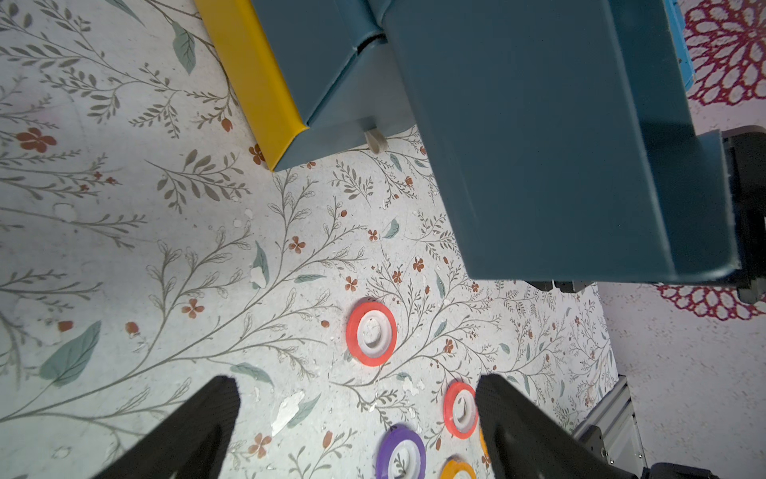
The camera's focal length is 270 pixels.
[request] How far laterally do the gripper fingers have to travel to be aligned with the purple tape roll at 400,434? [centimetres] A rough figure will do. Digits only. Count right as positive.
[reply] 3
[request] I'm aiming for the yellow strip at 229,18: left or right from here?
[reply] left
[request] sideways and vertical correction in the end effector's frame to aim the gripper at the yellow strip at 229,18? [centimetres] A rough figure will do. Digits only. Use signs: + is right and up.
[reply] [-9, 13]
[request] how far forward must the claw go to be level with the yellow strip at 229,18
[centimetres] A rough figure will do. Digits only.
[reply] 16
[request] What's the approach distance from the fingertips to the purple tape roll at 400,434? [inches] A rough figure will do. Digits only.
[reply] 3
